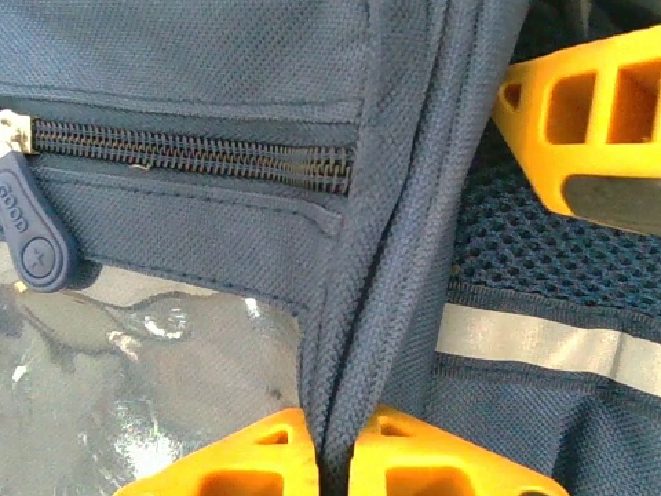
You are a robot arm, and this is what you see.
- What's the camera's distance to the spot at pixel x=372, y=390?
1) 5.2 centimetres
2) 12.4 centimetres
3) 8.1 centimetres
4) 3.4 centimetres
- 3) 8.1 centimetres
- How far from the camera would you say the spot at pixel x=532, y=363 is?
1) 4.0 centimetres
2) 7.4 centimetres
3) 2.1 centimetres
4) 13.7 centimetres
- 4) 13.7 centimetres
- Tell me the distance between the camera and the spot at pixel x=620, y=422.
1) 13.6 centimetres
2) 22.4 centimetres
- 1) 13.6 centimetres
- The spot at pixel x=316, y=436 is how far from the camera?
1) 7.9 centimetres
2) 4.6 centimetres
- 1) 7.9 centimetres
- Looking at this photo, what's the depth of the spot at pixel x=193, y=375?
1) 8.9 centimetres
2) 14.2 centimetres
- 2) 14.2 centimetres
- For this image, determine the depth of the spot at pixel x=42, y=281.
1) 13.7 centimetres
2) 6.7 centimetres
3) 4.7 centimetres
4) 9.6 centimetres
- 1) 13.7 centimetres
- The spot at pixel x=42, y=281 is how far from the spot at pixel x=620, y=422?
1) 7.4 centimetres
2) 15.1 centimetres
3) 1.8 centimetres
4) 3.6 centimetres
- 2) 15.1 centimetres
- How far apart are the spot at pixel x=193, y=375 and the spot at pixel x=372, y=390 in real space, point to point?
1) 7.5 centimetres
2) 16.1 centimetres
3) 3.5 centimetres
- 1) 7.5 centimetres
